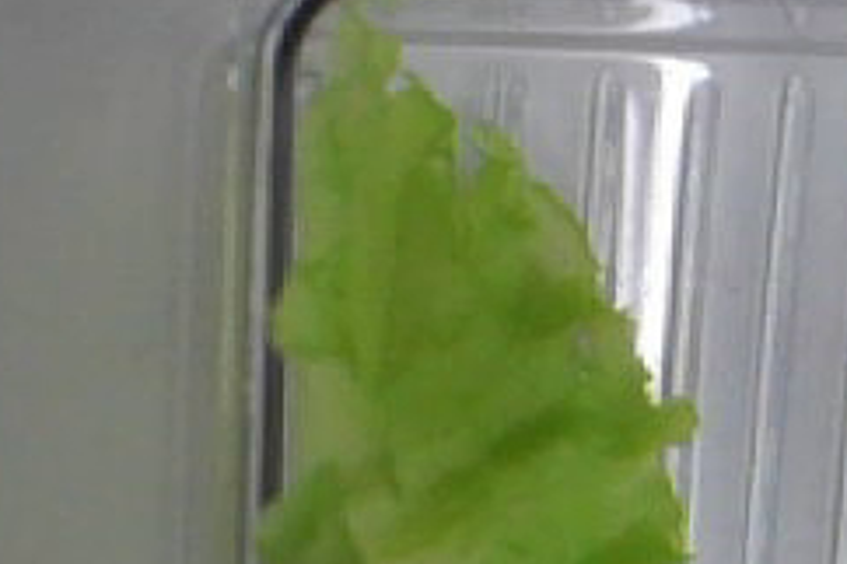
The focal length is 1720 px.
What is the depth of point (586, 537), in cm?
18.4
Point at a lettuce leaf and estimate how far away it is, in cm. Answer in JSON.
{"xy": [481, 439], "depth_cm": 17.7}
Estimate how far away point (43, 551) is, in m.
0.177
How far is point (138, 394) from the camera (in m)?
0.177
